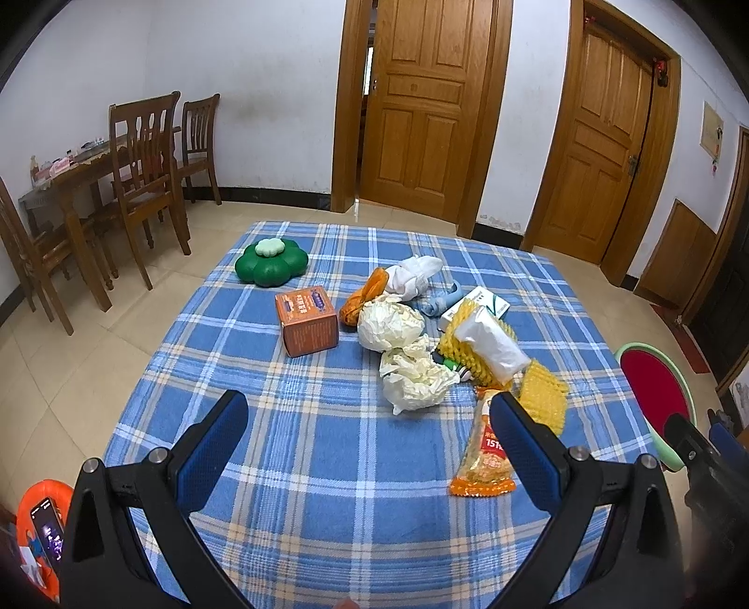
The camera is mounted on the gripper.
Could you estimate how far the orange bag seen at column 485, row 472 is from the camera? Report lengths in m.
Approximately 0.171 m.

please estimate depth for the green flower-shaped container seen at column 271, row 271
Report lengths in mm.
Approximately 328 mm.

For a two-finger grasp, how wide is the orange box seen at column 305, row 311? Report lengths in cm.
Approximately 4.8 cm.

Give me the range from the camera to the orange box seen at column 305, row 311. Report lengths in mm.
Approximately 247 mm.

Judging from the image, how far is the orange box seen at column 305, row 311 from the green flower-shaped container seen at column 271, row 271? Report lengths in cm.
Approximately 11.3 cm.

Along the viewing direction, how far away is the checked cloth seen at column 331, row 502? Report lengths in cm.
Approximately 16.6 cm.

